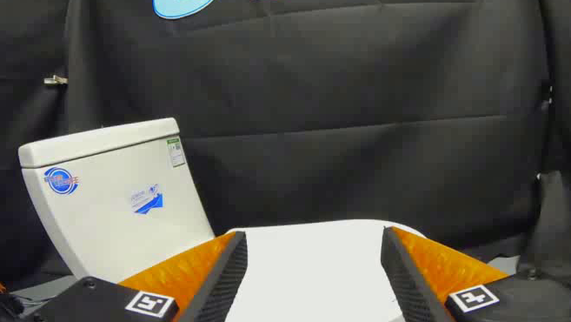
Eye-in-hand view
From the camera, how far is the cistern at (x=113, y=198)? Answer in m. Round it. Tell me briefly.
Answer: Relative to the camera, the cistern at (x=113, y=198) sits at a depth of 0.42 m.
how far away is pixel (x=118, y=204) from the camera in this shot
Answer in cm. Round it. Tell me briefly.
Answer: From the viewpoint of this photo, pixel (x=118, y=204) is 42 cm away.
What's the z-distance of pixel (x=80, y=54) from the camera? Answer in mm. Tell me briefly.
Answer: From the viewpoint of this photo, pixel (x=80, y=54) is 859 mm away.
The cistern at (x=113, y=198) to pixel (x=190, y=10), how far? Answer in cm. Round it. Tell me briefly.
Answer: As the crow flies, the cistern at (x=113, y=198) to pixel (x=190, y=10) is 69 cm.
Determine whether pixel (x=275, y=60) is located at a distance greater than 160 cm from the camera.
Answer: no
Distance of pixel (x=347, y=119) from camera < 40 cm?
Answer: no
